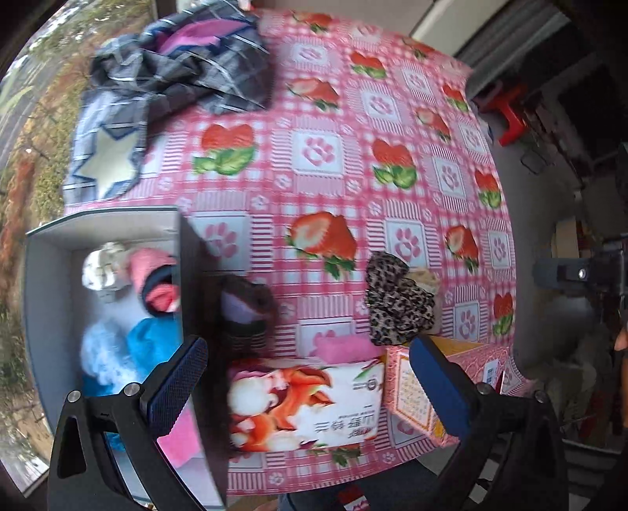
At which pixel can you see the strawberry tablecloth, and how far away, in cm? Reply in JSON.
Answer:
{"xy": [397, 98], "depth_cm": 34.8}

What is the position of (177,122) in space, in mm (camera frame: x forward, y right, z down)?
(256, -183, -204)

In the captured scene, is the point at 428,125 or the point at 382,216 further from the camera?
the point at 428,125

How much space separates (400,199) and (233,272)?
0.801 feet

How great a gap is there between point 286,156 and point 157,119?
207 millimetres

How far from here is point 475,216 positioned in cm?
35.2

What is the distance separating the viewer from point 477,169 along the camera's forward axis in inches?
14.65

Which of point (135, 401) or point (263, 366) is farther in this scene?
point (263, 366)

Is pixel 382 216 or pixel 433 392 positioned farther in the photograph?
pixel 382 216

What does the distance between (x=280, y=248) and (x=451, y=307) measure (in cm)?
26.5

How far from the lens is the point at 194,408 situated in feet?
0.47

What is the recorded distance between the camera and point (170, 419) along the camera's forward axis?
0.214 feet

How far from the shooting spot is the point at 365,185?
0.999ft

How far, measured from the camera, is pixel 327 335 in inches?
10.63

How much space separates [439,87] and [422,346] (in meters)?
0.61

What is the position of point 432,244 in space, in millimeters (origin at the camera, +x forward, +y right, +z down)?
(319, 183, -35)

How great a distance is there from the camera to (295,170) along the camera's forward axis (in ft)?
0.93

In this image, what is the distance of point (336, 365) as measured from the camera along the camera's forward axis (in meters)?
0.22
